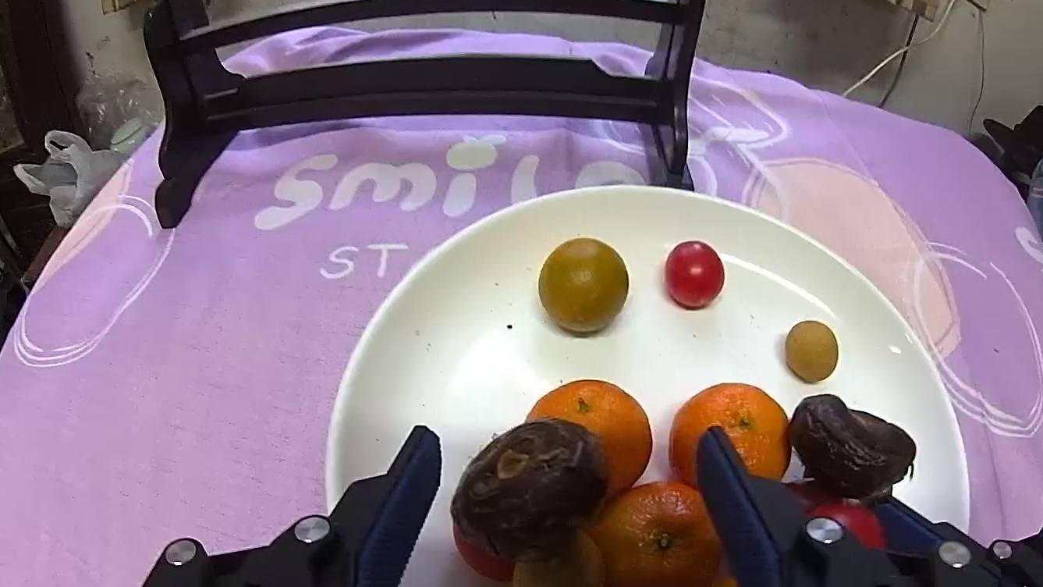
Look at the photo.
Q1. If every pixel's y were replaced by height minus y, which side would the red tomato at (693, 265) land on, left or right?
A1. right

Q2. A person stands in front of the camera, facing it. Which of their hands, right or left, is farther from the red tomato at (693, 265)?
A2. right

